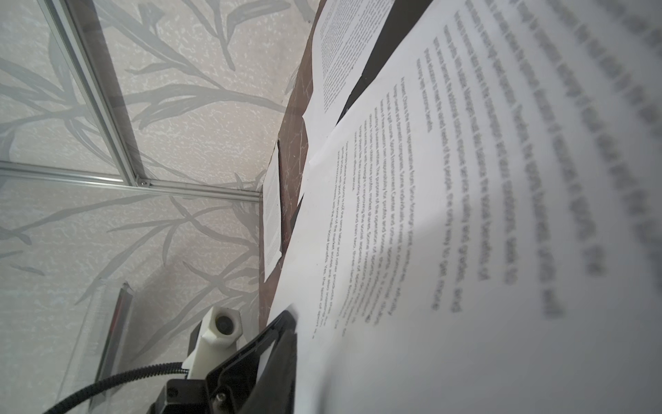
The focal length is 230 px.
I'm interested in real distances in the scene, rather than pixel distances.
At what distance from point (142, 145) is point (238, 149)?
25.1 cm

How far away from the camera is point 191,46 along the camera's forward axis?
45.5cm

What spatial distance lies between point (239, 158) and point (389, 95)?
0.653 m

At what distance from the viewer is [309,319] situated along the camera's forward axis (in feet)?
0.521

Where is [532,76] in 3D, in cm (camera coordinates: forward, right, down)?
(7.5, 6.8, -4.0)

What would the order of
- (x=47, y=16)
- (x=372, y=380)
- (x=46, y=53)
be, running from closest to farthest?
(x=372, y=380) < (x=47, y=16) < (x=46, y=53)

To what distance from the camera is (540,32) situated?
3.00 inches

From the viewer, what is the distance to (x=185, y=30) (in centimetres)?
43.0

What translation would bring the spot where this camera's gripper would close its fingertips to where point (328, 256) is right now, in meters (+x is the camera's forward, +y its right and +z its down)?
(0.069, 0.005, -0.019)

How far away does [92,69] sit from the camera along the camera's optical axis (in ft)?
1.463

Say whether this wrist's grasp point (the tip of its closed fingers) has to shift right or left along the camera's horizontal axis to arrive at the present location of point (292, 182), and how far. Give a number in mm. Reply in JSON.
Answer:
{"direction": "left", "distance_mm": 58}

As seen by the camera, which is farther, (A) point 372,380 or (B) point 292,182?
(B) point 292,182

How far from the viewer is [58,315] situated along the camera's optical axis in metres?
0.576

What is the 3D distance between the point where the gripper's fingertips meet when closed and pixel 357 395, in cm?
3.7

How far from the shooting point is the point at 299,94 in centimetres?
45.6

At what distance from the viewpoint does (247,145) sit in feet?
2.271

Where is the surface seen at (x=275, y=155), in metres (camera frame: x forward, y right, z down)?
(0.613, -0.124, -0.132)

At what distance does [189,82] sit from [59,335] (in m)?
0.651

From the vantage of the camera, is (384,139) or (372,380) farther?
(384,139)

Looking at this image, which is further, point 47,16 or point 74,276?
point 74,276

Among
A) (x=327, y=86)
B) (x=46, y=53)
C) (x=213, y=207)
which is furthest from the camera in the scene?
(x=213, y=207)

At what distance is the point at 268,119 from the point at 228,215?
38.6cm

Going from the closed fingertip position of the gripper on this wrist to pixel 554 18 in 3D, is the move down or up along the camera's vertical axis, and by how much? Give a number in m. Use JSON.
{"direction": "up", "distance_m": 0.107}

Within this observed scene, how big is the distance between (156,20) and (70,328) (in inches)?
27.42

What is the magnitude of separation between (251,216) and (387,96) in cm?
78.3

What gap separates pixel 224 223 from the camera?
82.7 cm

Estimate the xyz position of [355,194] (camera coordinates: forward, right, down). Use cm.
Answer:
(15.6, 2.2, -0.9)
